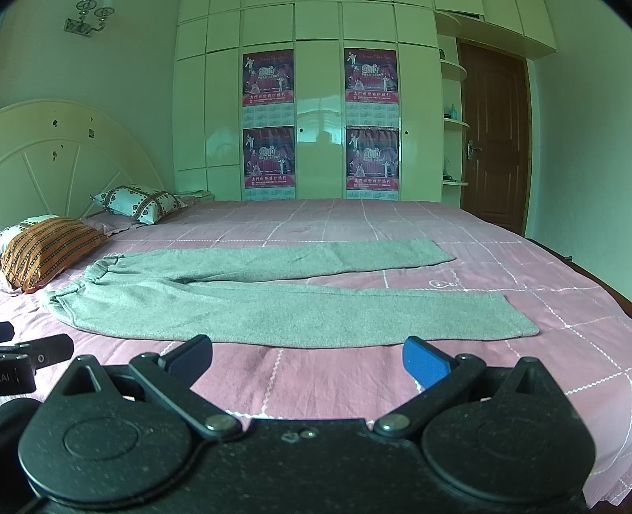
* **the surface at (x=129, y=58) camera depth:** 1.23 metres.
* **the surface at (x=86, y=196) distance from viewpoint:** 1.14 metres.
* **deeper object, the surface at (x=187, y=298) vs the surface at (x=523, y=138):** The surface at (x=523, y=138).
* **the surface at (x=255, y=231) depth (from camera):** 0.87 metres.
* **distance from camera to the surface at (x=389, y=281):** 0.54 metres.
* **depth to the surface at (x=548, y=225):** 2.15 metres.
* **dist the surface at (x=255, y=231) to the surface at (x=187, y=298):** 0.42 metres.
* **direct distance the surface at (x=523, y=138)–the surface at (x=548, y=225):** 0.90 metres.
